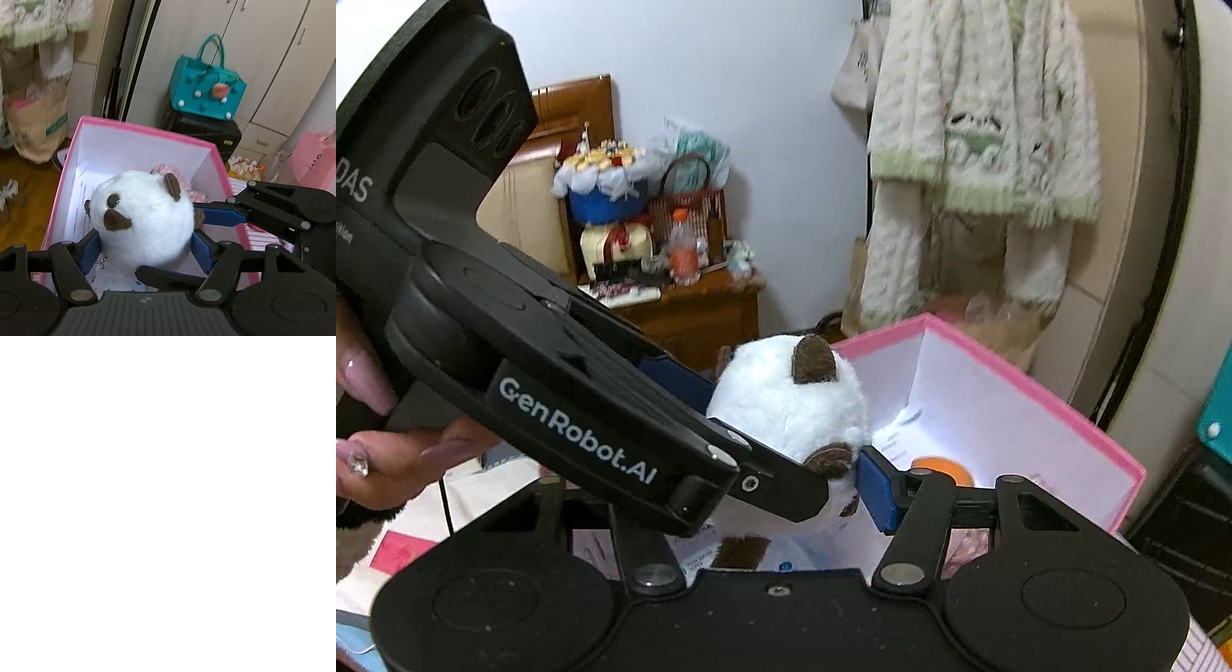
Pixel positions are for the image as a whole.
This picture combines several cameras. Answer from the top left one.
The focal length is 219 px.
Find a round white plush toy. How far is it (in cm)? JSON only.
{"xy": [145, 222], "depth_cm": 12.0}
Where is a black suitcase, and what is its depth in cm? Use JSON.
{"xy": [204, 131], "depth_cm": 86.6}
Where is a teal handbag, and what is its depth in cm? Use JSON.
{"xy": [209, 85], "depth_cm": 76.0}
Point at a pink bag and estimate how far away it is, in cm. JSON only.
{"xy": [315, 161], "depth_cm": 83.4}
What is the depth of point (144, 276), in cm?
11.7
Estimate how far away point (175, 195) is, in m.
0.128
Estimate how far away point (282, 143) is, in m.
1.170
